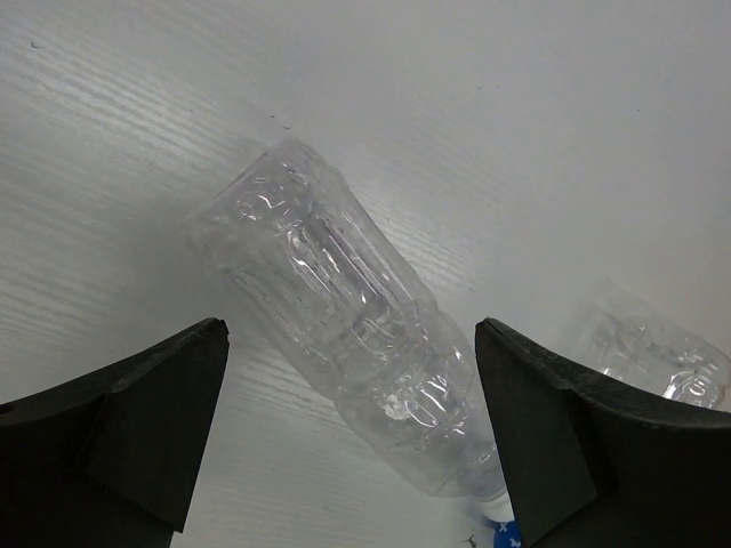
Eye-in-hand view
Pixel [444, 386] is at a depth of 24 cm.
Pixel [1, 156] is at a depth of 16 cm.
Pixel [73, 119] is at a depth of 16 cm.
Pixel [548, 529] is at a depth of 9 cm.
Pixel [77, 129] is at a depth of 16 cm.
